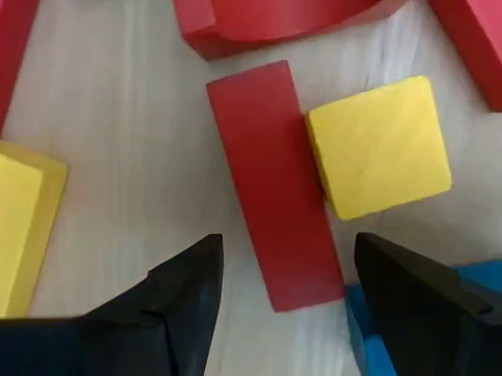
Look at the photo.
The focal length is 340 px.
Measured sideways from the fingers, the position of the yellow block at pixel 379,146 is 20 mm to the right.
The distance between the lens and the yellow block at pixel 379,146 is 85 mm.
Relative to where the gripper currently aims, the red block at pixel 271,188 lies 6 mm to the left and 18 mm up.
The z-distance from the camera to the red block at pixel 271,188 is 107 mm.
